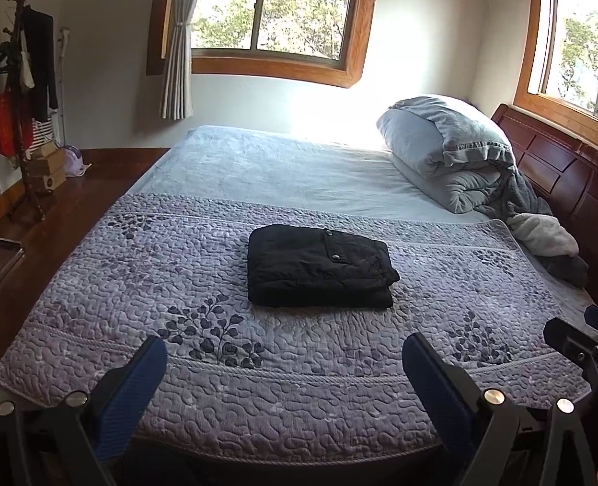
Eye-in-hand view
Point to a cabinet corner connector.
Not in the image
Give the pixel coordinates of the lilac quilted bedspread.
(236, 385)
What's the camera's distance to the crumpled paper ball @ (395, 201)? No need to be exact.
Crumpled paper ball not found
